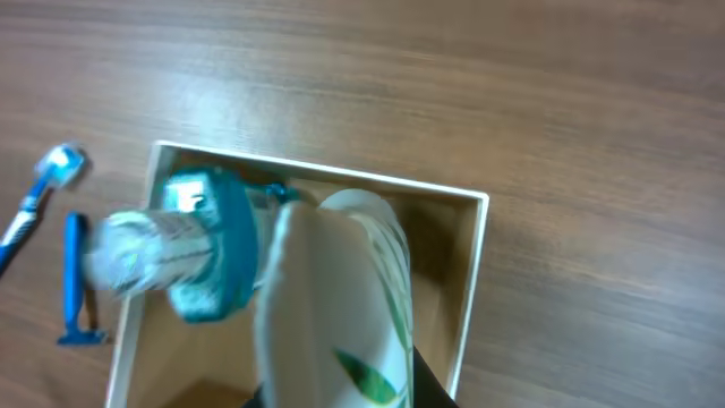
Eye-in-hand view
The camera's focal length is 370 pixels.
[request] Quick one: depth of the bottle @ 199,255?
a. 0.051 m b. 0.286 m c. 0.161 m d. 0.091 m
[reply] c
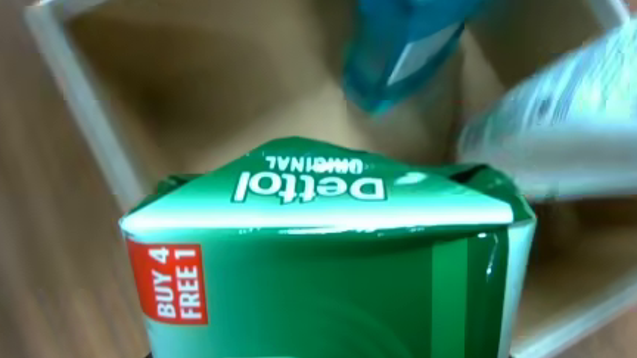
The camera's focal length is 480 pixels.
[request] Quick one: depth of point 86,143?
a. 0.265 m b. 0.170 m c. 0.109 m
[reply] a
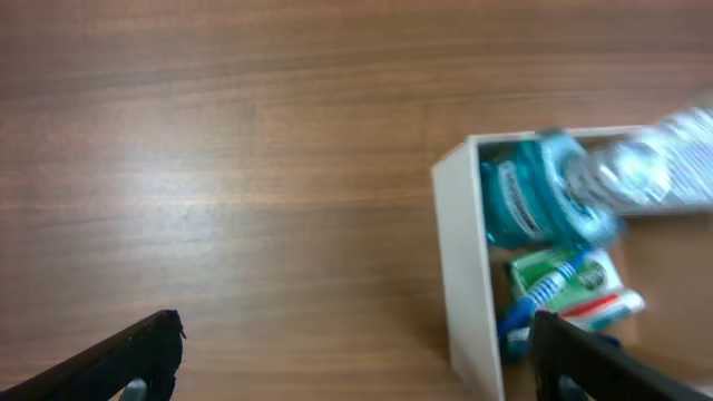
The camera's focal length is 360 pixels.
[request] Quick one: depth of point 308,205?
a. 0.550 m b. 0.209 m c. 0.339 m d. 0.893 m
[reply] c
